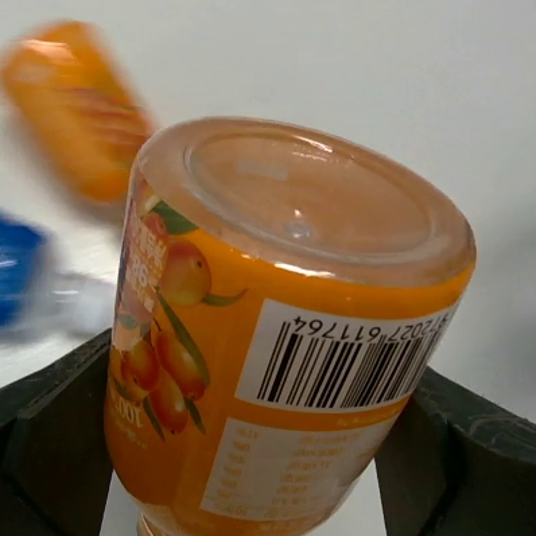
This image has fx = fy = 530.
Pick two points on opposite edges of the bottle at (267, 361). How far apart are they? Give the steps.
Real span ≈ 5.5 cm
Edges: (112, 343), (417, 379)
Span in the image = sqrt((417 - 112)^2 + (379 - 343)^2) = 307 px
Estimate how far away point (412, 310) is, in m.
0.08
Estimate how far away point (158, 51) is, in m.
0.36
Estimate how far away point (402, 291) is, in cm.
7.5
